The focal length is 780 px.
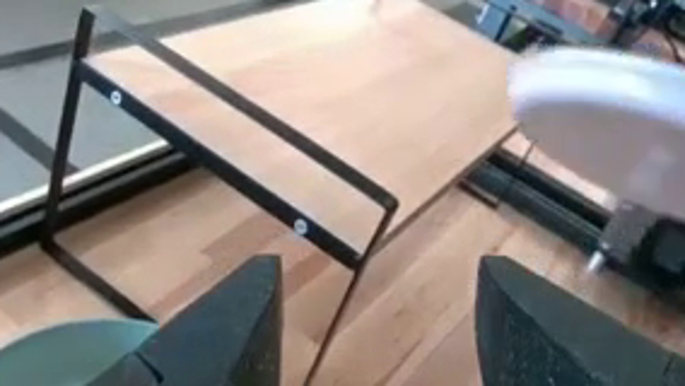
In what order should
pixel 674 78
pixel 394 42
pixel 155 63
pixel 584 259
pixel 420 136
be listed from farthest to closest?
pixel 584 259 > pixel 394 42 > pixel 420 136 > pixel 155 63 > pixel 674 78

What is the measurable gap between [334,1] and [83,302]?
328 millimetres

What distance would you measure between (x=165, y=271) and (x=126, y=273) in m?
0.028

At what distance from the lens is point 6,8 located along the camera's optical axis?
262.7cm

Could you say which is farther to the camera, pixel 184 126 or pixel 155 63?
pixel 155 63

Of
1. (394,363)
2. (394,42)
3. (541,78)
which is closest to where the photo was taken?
(541,78)

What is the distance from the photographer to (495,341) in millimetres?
97

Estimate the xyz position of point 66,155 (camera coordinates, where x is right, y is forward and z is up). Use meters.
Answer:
(-0.173, 0.484, 0.024)

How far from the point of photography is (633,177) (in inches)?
16.43

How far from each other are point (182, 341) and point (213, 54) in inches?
17.44

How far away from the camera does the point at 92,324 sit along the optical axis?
1.481 ft

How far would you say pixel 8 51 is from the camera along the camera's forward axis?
94.96 inches

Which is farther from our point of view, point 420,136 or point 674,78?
point 420,136

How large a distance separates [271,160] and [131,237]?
184 mm

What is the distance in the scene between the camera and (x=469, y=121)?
55.9 centimetres

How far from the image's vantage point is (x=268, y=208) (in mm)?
400

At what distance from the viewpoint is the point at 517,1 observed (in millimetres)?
1723

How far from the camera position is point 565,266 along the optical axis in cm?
74.6

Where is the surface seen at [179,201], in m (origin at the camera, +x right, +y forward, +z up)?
(-0.128, 0.613, -0.006)

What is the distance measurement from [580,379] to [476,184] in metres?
0.746

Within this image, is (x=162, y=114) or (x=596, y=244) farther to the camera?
(x=596, y=244)

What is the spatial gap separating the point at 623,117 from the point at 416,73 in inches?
9.75

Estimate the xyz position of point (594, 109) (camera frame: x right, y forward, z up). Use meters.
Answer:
(0.120, 0.373, 0.040)
